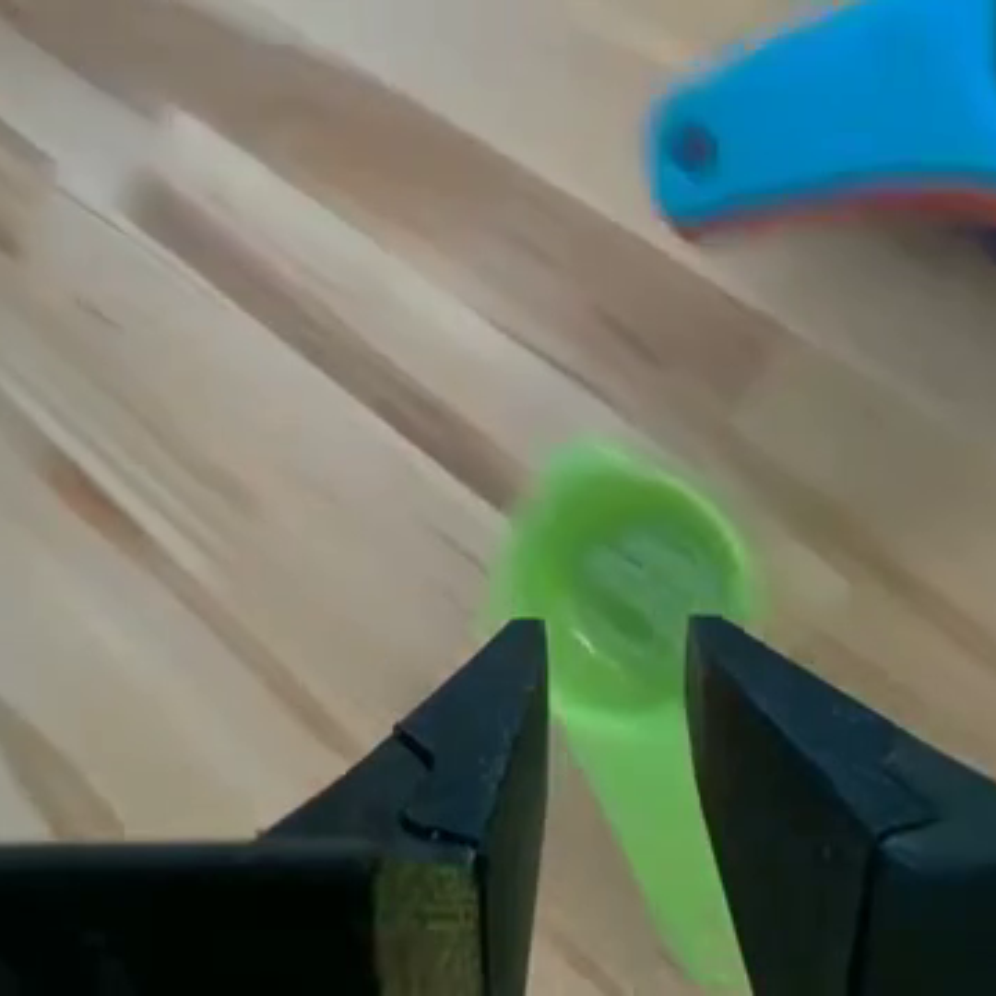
(1) How far must I push the gripper forward so the fingertips line up with the green cup near (621, 585)?
Solution: ~127 mm
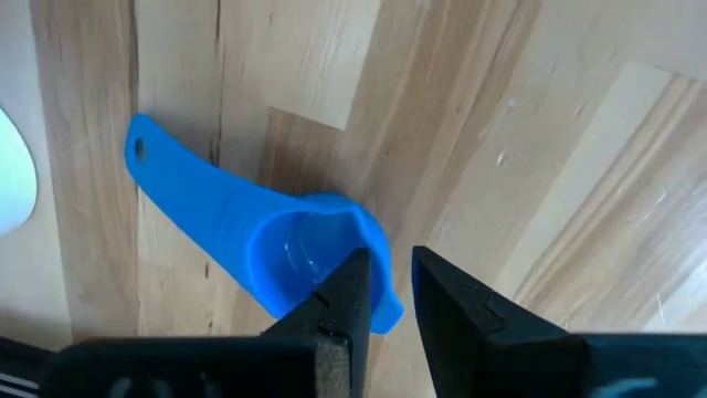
(2) How far must I push the gripper forward so the fingertips line up with the dark blue cup near (276, 260)?
Solution: ~37 mm
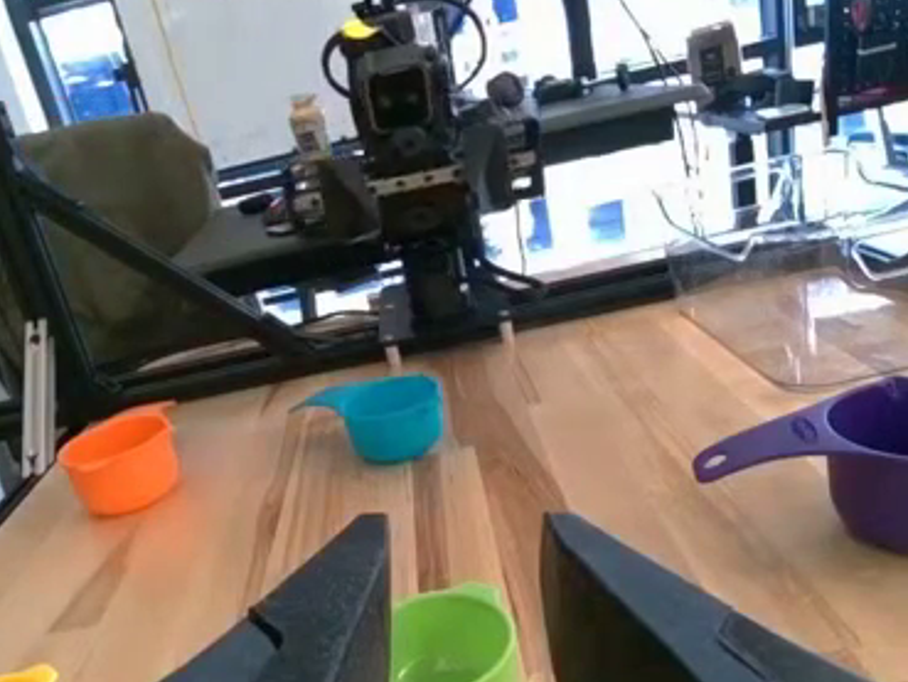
(3) How far must I push the gripper forward so the fingertips line up with the green cup?
Solution: ~188 mm
